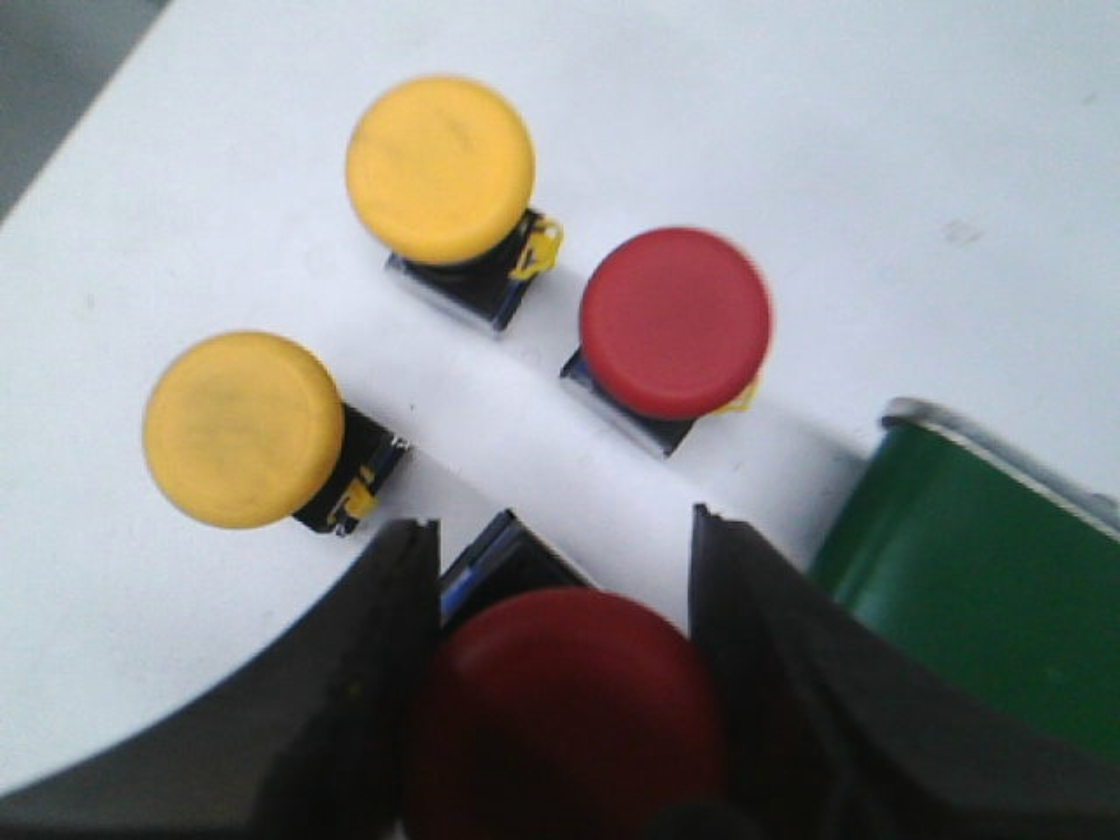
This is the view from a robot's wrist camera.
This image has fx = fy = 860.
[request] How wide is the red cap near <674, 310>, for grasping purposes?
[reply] 3.8 centimeters
